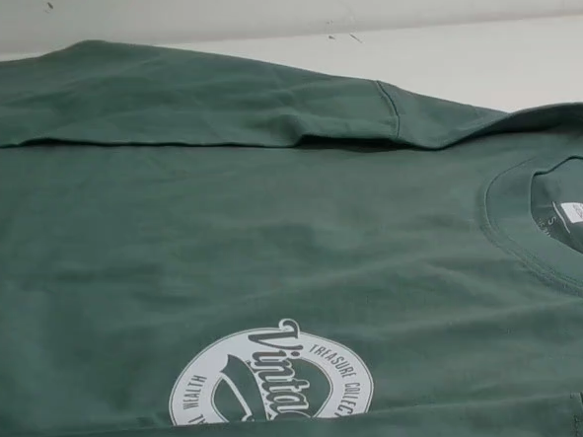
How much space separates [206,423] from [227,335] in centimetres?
5.7

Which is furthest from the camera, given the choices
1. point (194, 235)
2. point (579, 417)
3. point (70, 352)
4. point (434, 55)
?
point (434, 55)

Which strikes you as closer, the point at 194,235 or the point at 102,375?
the point at 102,375

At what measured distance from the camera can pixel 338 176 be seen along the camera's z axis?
519mm

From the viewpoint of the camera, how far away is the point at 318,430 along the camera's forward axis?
0.331 m

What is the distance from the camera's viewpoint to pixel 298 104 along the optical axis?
61.4 cm

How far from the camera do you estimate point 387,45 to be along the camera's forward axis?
71.9cm

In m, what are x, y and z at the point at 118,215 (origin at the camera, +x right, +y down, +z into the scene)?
(-0.094, -0.001, 0.500)

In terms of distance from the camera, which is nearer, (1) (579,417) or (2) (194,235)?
(1) (579,417)

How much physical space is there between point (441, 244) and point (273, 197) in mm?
107

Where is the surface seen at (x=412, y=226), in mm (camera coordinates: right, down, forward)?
(63, 4, 459)

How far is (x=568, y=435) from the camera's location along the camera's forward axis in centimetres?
31.8

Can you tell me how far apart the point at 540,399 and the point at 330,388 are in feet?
0.269

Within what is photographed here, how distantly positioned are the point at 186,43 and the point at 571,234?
43.2 centimetres

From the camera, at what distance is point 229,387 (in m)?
0.360

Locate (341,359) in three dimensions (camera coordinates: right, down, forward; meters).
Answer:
(0.021, 0.059, 0.369)

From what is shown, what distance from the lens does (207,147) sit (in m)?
0.567

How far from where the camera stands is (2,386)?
0.374 m

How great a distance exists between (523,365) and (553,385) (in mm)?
16

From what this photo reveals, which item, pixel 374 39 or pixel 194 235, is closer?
pixel 194 235

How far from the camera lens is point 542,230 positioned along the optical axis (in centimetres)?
45.1

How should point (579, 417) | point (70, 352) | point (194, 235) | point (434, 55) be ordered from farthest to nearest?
1. point (434, 55)
2. point (194, 235)
3. point (70, 352)
4. point (579, 417)

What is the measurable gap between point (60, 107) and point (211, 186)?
0.170 metres
